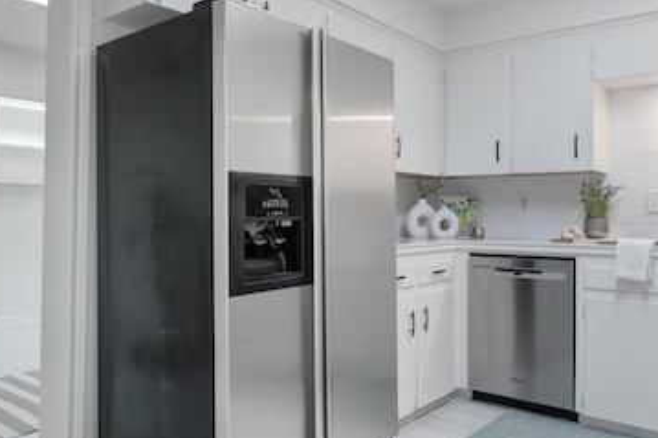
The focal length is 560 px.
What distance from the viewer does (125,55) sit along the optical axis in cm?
221

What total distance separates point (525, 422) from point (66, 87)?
274 centimetres

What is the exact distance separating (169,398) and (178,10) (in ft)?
4.78

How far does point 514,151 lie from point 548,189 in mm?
386

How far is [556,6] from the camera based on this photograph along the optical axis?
128 inches

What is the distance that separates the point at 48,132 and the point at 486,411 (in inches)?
103

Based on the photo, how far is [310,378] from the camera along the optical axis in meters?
2.14

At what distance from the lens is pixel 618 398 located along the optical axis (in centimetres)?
276

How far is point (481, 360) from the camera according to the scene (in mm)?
3292

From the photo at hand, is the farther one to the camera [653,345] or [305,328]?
[653,345]

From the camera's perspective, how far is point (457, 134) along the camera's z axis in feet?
12.2

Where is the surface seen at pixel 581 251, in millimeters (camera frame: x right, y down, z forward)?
(1366, 179, 2894)

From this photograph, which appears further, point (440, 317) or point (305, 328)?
point (440, 317)

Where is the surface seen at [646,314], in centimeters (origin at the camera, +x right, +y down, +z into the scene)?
(161, 48, 269)

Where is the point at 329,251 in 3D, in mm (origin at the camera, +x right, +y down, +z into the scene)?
(8, 130, 2191)

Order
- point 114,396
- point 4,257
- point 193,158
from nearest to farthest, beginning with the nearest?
point 193,158 → point 114,396 → point 4,257

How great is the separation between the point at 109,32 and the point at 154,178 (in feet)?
2.48

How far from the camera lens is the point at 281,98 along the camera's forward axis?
2035mm

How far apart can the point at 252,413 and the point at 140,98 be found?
47.2 inches

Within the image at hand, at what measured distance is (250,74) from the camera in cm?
192

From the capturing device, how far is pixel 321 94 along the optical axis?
7.10 feet

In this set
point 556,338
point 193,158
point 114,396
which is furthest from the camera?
point 556,338
